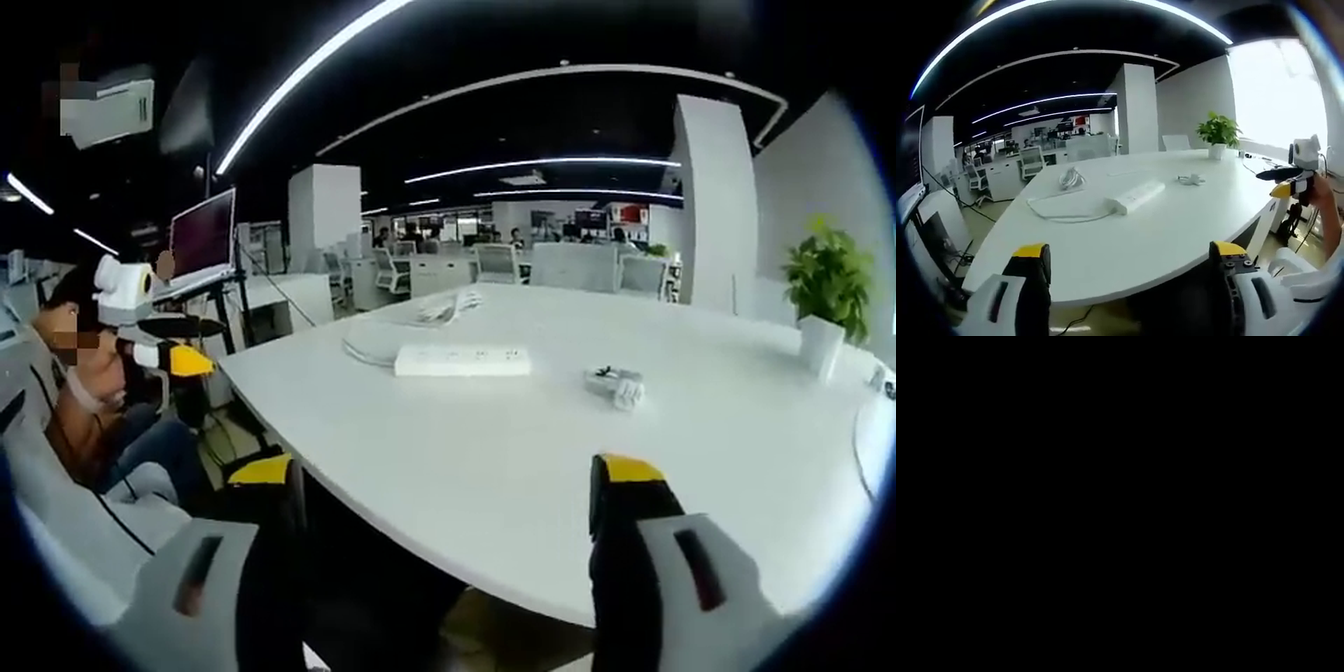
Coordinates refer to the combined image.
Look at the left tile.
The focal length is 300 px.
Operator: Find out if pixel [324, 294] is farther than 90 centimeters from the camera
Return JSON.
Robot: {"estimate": true}
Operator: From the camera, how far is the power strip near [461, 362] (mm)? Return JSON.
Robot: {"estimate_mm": 437}
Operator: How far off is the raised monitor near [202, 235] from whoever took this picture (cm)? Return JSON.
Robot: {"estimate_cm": 62.5}
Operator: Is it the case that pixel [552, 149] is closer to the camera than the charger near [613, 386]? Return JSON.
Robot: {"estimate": false}
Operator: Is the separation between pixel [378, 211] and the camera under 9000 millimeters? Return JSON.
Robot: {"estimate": true}
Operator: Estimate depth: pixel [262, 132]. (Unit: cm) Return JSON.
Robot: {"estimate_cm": 274.7}
